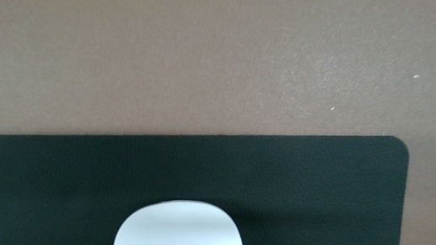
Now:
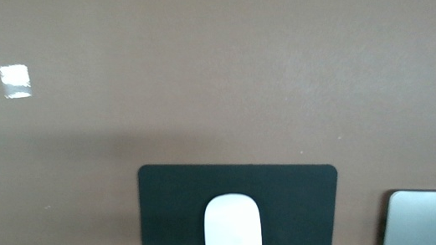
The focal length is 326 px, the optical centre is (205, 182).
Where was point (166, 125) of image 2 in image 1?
[26, 41]
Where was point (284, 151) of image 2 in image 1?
[293, 105]
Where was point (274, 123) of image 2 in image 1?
[271, 38]
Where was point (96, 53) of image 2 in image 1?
out of view
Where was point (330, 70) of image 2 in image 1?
out of view
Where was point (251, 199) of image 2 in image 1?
[221, 212]
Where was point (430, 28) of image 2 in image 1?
out of view
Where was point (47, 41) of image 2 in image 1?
out of view
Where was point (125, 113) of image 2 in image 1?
out of view
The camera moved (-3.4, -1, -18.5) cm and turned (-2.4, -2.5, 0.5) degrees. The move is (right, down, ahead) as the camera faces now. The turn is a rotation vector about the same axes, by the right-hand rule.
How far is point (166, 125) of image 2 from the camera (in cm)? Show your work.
Match in image 1: (26, 41)
Lens distortion: small
Without the rotation = (26, 41) rotated by (2.4, 2.5, -0.5) degrees = (40, 29)
Shift in x = 40 - 166 = -126 px
Pixels from centre = 40 - 205 = -165 px
Depth = (focal length * move right - pixels from centre * move ahead) / shift = (326 * (-3.4) - (-165) * (-18.5)) / (-126) = (-1108.4 - 3052.5) / (-126) = -4160.9 / (-126) = 33.0 cm
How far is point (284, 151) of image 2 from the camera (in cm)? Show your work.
Match in image 1: (293, 105)
Lens distortion: small
Without the rotation = (293, 105) rotated by (2.4, 2.5, -0.5) degrees = (309, 88)
Shift in y = 88 - 151 = -63 px
Pixels from centre = 88 - 182 = -94 px
Depth = (focal length * move down - pixels from centre * move ahead) / shift = (326 * (-1) - (-94) * (-18.5)) / (-63) = (-326 - 1739) / (-63) = -2065 / (-63) = 32.8 cm
